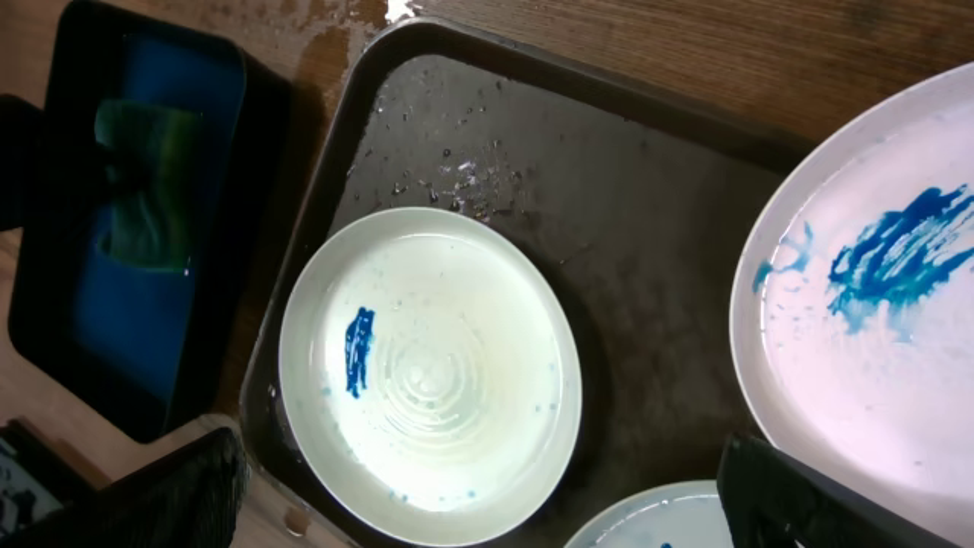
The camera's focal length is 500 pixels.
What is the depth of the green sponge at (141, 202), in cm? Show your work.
Real span ~ 10.9 cm
Edges: (138, 266), (148, 105)
Span in pixels = sqrt((148 - 138)**2 + (266 - 105)**2) = 161 px
Distance from the camera = focal length * real span / span in pixels = 500 * 10.9 / 161 = 33.9 cm
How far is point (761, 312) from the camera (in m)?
0.213
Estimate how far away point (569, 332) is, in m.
0.239
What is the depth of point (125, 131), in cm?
33.2
